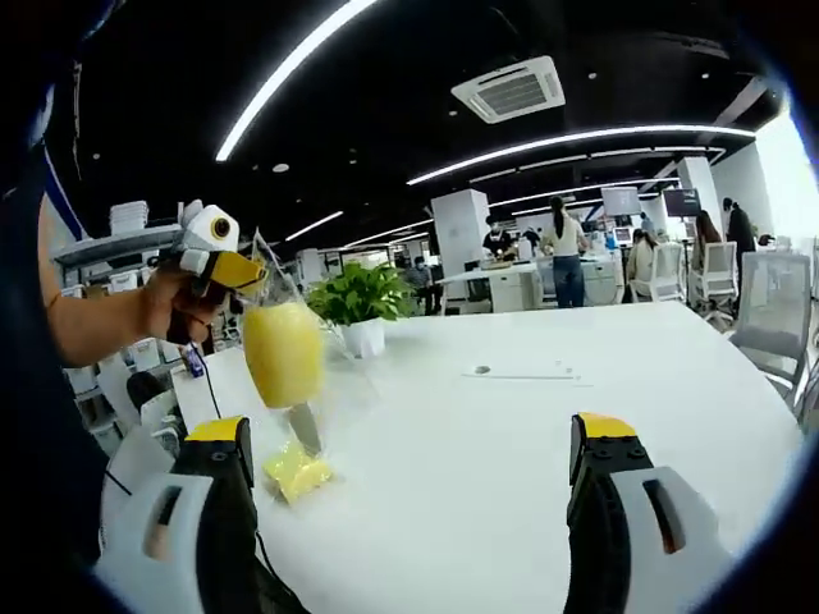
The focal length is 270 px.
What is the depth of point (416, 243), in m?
5.951
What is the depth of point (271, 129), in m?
2.177
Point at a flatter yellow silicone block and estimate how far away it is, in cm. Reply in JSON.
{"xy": [297, 472], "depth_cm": 30.0}
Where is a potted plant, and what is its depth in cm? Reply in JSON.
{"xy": [365, 297], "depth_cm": 87.8}
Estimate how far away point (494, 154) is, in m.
3.419
